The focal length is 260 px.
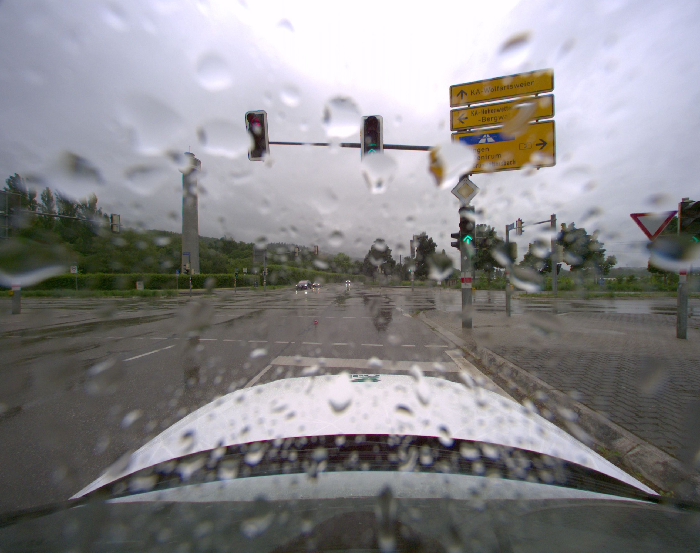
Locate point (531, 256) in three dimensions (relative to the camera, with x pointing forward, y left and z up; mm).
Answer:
(50877, -34401, 3439)

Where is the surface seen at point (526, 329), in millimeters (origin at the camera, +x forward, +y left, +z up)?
(7212, -4717, -1482)

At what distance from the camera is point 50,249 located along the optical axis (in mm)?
76403

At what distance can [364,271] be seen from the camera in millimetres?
64564

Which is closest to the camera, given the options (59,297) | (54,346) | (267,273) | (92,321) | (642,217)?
(54,346)

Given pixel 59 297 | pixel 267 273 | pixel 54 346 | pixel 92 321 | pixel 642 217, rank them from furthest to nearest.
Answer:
pixel 267 273 > pixel 59 297 > pixel 92 321 > pixel 642 217 > pixel 54 346

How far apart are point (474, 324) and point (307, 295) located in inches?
667

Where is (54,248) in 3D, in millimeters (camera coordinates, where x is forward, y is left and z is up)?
(79037, 90686, 7900)

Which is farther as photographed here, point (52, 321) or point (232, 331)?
point (52, 321)

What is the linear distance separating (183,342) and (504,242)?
137 feet

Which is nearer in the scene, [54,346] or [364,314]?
[54,346]

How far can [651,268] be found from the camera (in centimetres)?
4595

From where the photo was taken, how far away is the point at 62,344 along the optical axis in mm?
6381

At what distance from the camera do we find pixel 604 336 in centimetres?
636

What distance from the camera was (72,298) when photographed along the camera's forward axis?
87.0 feet

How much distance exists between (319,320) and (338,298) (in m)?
9.93

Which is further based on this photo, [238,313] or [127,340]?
[238,313]

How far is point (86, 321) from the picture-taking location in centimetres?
1051

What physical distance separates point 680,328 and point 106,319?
19902 mm

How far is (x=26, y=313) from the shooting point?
1355 cm

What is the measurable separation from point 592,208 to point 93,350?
42.6 ft

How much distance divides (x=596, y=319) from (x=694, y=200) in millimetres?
4191

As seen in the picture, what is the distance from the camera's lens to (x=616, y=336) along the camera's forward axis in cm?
633
